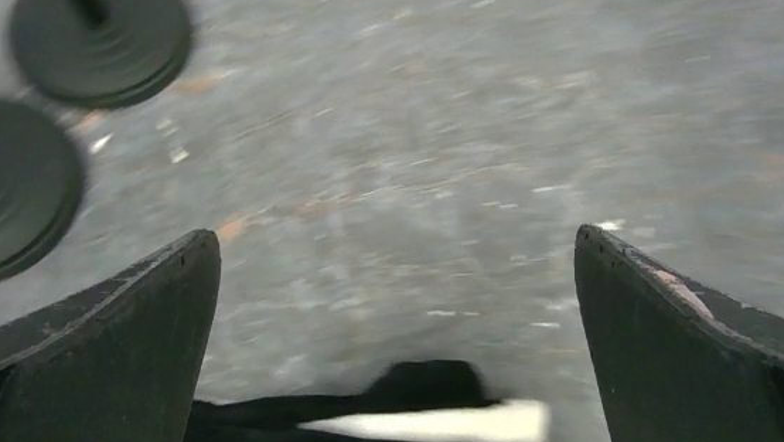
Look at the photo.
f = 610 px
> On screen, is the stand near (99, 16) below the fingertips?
No.
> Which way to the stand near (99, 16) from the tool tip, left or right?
My answer: left.
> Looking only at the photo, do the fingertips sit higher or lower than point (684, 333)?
In the photo, the fingertips appear higher than point (684, 333).
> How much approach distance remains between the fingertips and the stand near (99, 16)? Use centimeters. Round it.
22 centimeters.
